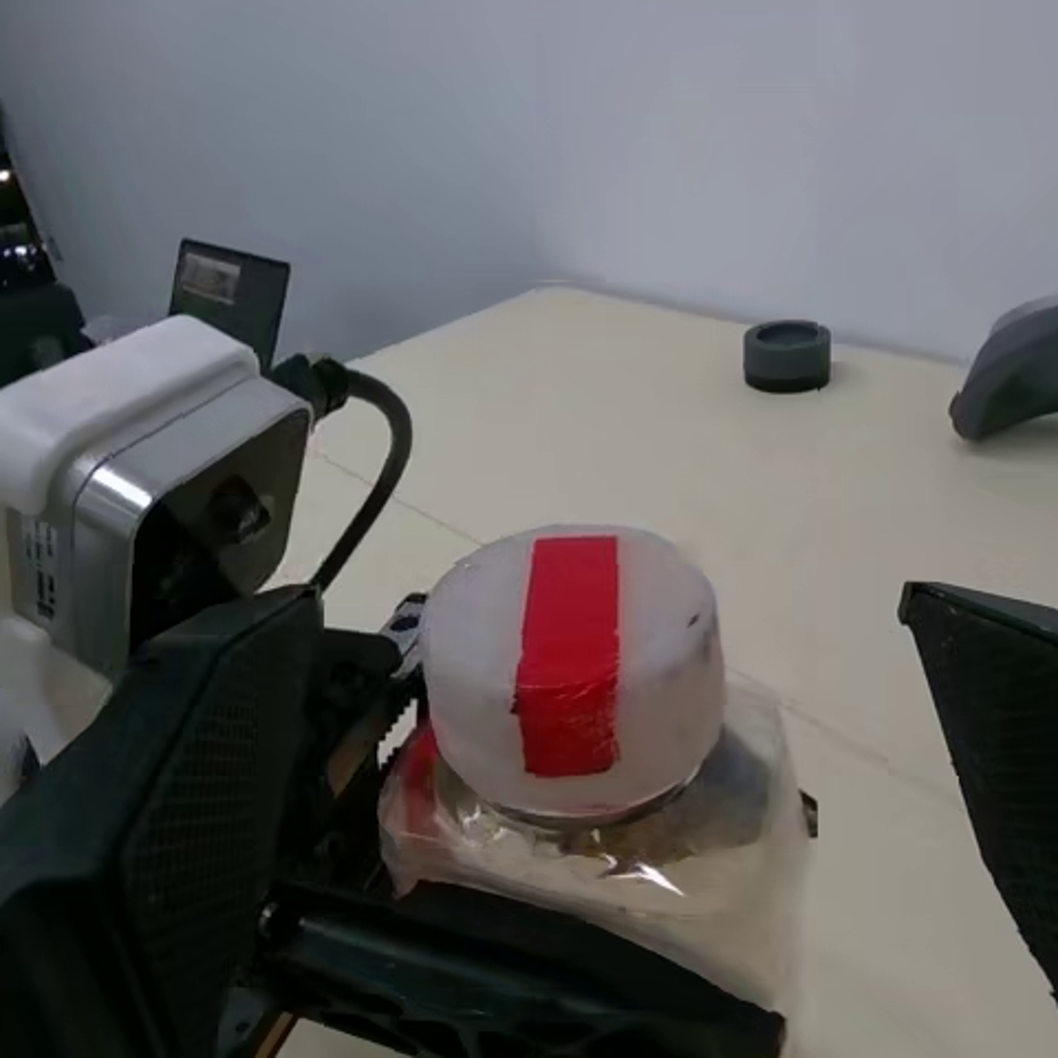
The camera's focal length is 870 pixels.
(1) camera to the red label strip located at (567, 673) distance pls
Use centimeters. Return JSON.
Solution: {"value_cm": 9.0}
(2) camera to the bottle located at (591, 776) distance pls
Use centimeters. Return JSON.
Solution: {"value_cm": 9.4}
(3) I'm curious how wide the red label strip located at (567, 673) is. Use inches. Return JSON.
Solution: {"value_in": 0.4}
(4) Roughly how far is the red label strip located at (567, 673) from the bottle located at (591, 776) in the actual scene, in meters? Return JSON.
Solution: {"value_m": 0.013}
